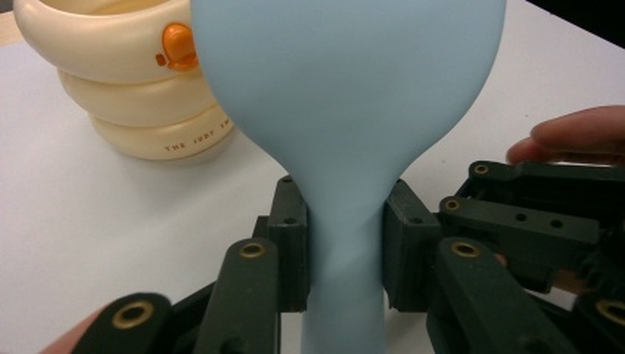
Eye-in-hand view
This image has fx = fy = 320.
Query: distance from camera to the surface at x=347, y=28? Give it in mm. Roughly is fine.
Result: About 64 mm.
Query: I need the actual distance from the surface at x=354, y=338 to the surface at x=347, y=28, not the on-screen one. Give it in mm. Roughly is fine.
Result: About 73 mm.
Query: Judge whether the surface at x=109, y=267 lies more than 90 mm away from the camera.
Result: Yes.
Query: Has the surface at x=476, y=264 got more than 32 mm of space between it and the camera?
Result: Yes.
Query: Using depth, how far is the surface at x=347, y=332 from the surface at x=476, y=264? Give it in mm. Roughly is fine.
Result: About 37 mm.
